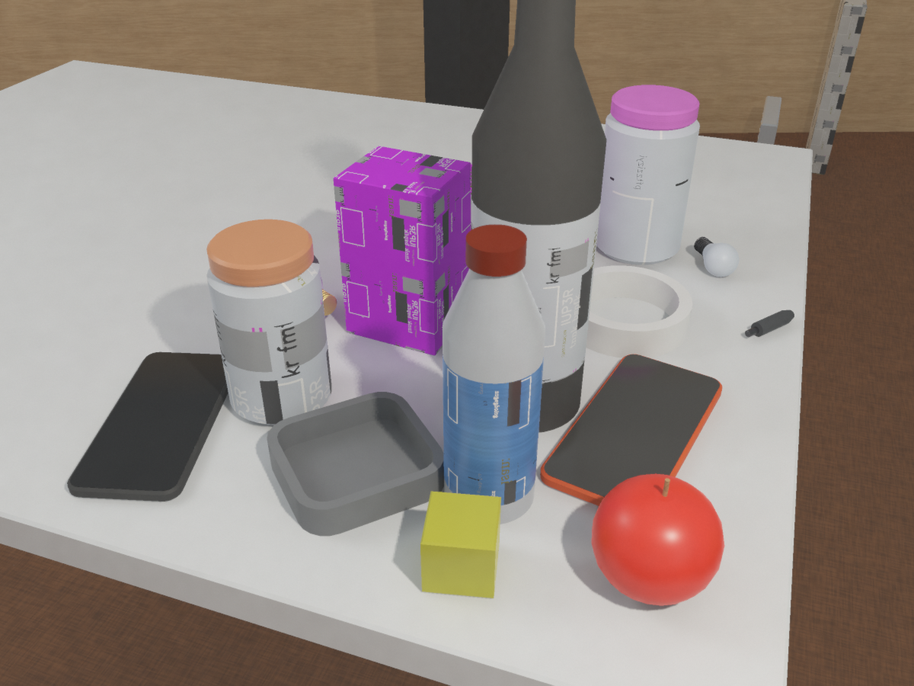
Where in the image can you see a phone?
[154, 430]

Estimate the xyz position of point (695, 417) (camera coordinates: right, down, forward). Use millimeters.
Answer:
(155, 48, 569)

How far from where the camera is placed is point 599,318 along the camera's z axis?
2.089 feet

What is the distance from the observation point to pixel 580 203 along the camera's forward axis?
0.483 metres

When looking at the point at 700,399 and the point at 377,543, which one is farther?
the point at 700,399

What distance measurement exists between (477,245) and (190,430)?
24.8cm

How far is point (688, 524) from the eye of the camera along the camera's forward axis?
1.391ft

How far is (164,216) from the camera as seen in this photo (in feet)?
2.723

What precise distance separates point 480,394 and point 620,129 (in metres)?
0.336

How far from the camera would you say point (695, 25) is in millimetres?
2812

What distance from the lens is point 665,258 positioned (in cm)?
74.7

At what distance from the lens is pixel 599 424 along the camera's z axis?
56.2cm

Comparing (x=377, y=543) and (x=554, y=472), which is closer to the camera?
(x=377, y=543)

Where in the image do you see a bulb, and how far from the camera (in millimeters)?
(717, 257), 717 millimeters

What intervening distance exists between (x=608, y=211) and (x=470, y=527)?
0.374 metres

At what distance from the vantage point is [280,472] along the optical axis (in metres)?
0.513

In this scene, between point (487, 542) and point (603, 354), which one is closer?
point (487, 542)

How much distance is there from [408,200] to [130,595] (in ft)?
3.477

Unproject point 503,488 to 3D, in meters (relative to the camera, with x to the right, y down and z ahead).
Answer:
(0.026, 0.081, 0.486)
